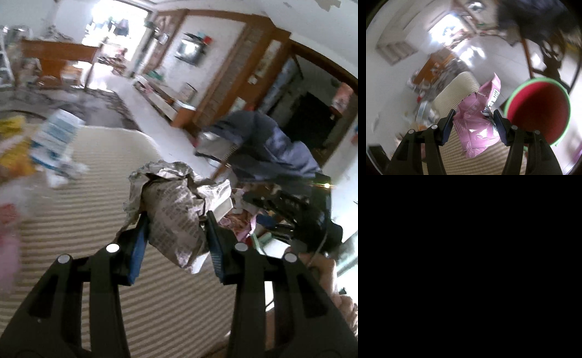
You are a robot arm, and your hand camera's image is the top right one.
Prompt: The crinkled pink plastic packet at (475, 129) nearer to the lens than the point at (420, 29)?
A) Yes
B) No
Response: A)

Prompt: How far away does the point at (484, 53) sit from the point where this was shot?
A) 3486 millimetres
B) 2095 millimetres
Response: B)

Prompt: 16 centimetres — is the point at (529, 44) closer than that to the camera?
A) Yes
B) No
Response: B)

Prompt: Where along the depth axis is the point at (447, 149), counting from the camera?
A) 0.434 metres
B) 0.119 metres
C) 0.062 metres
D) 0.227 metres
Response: D)

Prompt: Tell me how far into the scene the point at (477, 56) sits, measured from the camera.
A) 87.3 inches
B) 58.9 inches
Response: A)

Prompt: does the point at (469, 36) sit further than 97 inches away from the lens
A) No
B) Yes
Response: B)

